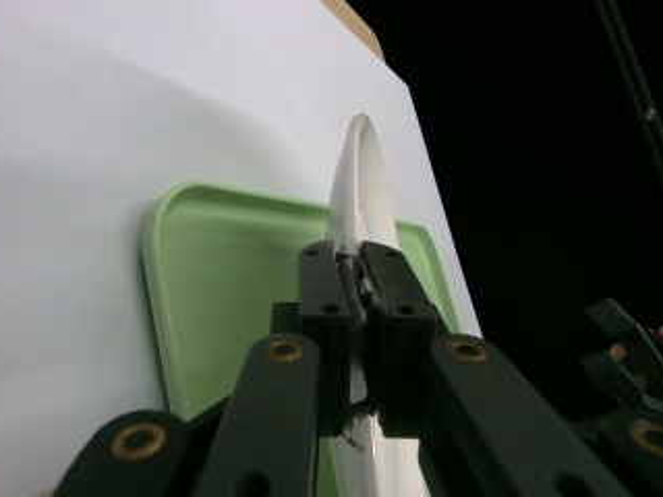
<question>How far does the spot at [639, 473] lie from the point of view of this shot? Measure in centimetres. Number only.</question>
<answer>5.1</answer>
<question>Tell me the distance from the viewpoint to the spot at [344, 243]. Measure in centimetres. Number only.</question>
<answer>13.7</answer>
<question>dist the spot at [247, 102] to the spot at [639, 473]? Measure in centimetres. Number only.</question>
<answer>25.8</answer>
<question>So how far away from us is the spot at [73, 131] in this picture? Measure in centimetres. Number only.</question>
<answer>15.9</answer>
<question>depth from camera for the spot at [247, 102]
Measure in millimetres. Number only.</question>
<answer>268</answer>
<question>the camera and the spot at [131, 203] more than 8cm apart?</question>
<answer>yes</answer>
